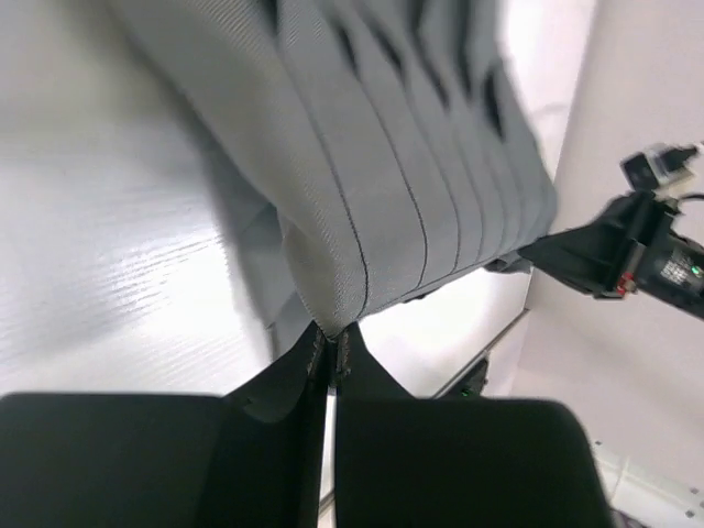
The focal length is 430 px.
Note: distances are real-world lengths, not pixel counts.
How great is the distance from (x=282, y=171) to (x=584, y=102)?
26.42 inches

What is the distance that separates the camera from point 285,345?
0.322 m

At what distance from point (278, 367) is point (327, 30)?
20.2 cm

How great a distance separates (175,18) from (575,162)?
0.698 metres

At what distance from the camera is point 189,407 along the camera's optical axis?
0.110 feet

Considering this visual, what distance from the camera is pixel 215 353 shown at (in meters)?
0.276

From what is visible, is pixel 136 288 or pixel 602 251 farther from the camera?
pixel 602 251

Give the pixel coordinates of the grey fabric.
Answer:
(363,176)

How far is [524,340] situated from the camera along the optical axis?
872 mm

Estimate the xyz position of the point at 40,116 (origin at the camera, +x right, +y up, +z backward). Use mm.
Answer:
(-124, 60, -170)

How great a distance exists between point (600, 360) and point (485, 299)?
0.323 meters

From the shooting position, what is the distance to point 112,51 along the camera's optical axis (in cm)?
18.2

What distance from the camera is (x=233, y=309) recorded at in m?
0.277

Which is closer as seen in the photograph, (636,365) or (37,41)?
(37,41)

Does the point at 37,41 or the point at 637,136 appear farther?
the point at 637,136

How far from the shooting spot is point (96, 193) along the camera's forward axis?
0.194 metres

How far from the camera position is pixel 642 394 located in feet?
2.465

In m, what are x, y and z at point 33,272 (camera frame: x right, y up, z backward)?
(-0.138, -0.002, -0.185)
